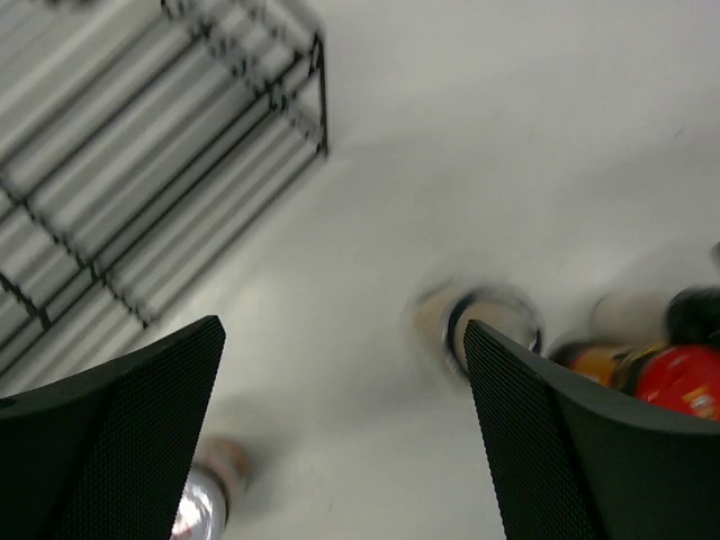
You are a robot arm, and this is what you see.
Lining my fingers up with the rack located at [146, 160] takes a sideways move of 6.9 inches left.
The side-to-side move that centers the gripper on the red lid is 7.4 inches right.
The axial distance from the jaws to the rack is 8.9 inches.
